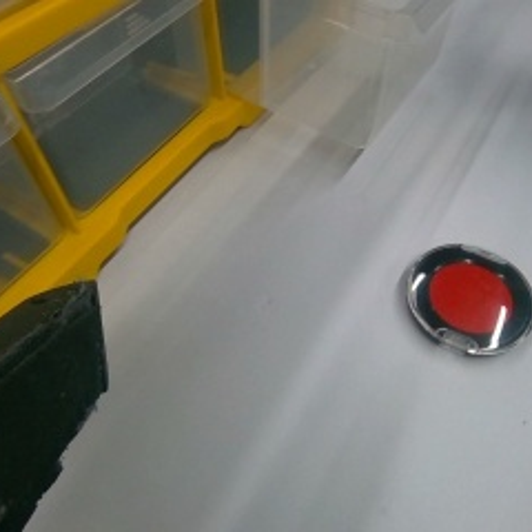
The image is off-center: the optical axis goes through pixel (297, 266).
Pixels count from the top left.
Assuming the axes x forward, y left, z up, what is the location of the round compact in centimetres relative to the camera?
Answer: (23.4, -8.4, -1.7)
